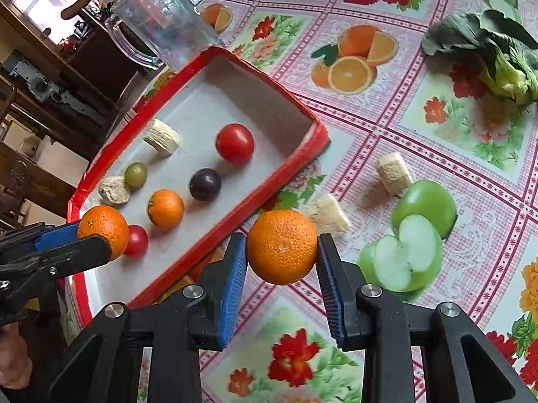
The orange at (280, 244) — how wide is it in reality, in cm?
Around 3.1 cm across.
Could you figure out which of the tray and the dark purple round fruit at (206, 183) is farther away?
The tray lies farther out.
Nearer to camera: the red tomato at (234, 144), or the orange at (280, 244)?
The orange is closer.
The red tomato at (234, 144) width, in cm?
3.3 cm wide.
